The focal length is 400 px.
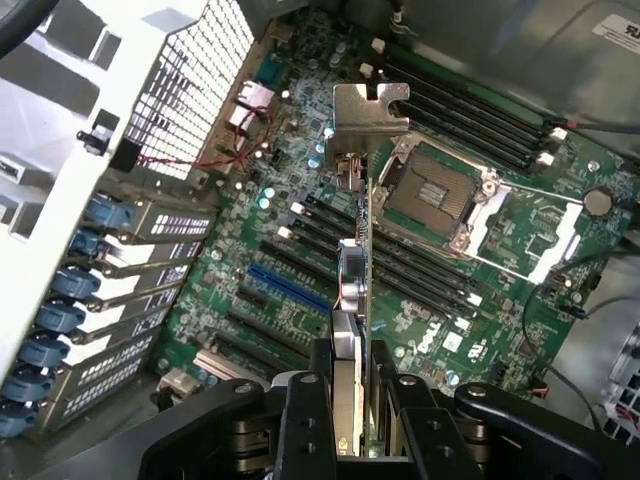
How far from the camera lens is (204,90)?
243 mm

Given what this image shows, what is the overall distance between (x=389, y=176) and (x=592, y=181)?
0.502 feet

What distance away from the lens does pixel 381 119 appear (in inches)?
4.86

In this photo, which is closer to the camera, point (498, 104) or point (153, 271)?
point (153, 271)

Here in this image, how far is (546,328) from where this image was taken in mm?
299

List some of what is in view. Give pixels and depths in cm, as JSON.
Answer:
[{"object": "gpu", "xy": [357, 271], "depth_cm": 15.2}, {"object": "CPU socket", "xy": [435, 195], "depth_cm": 30.2}]

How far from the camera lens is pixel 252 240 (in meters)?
0.316

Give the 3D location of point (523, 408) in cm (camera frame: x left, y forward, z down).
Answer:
(-5.0, 9.5, 4.0)

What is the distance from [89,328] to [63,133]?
0.212 meters

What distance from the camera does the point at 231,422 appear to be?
0.310 ft

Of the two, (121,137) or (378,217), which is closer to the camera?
(121,137)

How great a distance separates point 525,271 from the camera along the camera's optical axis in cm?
30.0

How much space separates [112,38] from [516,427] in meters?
0.351

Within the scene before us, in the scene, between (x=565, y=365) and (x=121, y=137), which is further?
(x=565, y=365)

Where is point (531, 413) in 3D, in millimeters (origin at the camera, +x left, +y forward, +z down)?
(-50, 92, 40)

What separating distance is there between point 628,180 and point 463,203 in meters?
0.124

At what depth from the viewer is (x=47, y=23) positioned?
0.975 feet

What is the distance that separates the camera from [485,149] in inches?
11.71
